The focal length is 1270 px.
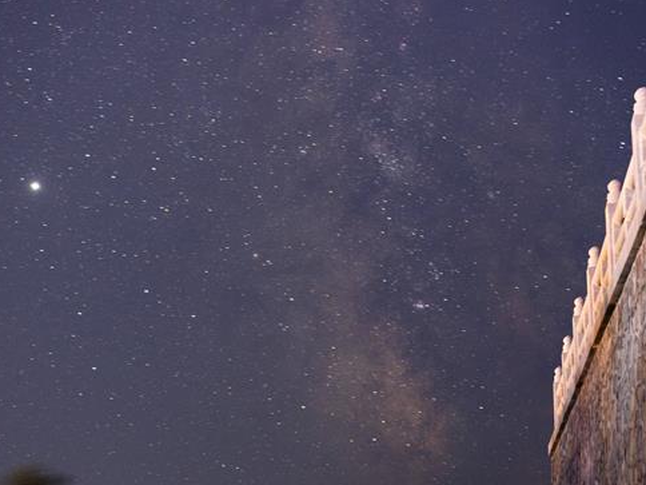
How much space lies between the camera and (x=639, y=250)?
848 centimetres

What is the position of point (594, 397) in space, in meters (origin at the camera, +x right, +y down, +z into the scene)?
(2.48, 1.42, 11.56)

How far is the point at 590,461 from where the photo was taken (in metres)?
11.8

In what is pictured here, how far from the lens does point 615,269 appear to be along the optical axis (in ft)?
31.6

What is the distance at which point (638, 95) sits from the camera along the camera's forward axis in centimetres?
865

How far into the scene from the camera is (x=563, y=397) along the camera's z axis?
52.5 feet

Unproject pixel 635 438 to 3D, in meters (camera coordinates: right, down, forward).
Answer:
(2.07, 1.30, 8.34)

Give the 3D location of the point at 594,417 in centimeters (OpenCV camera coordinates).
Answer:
(246, 159, 1146)

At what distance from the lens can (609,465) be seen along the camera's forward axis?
10013 millimetres

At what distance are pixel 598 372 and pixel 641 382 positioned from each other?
10.2ft

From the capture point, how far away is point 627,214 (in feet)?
29.7

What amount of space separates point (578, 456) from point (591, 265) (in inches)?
88.4

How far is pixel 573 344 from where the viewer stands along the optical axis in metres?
14.7

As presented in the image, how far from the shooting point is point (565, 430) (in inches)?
626
